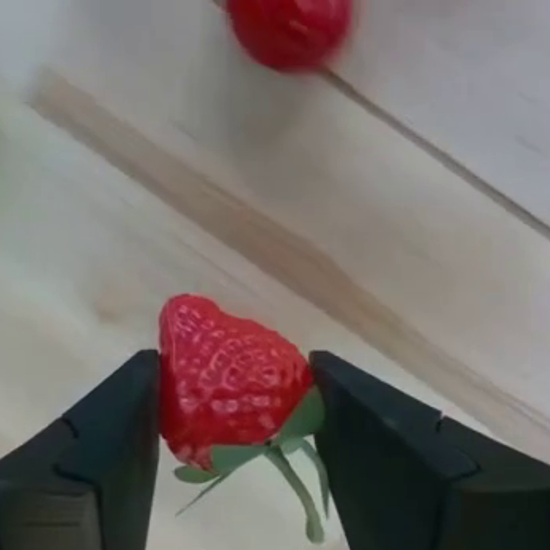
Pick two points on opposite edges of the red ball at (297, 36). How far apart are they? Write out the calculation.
Actual size ≈ 2.1 cm
Edge pixels: (236, 36), (345, 36)
Apparent size = 345 − 236 = 109 px
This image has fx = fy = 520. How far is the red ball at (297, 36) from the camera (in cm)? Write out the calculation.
Distance from the camera = focal length × actual size ÷ apparent size = 520 × 2.1 ÷ 109 = 10.0 cm
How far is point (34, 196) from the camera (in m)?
0.135
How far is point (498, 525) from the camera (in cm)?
5.1
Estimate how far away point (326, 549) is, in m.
0.150
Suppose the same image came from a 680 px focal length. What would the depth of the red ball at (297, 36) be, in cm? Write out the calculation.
Distance from the camera = focal length × actual size ÷ apparent size = 680 × 2.1 ÷ 109 = 13.1 cm
